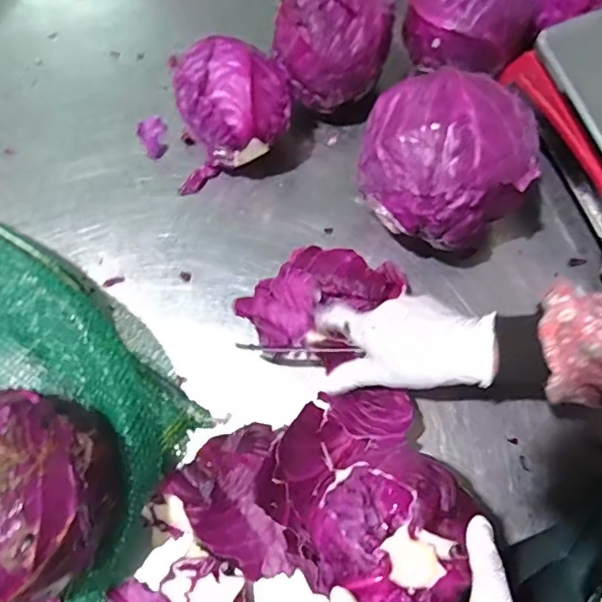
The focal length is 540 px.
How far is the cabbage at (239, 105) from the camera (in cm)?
51.2
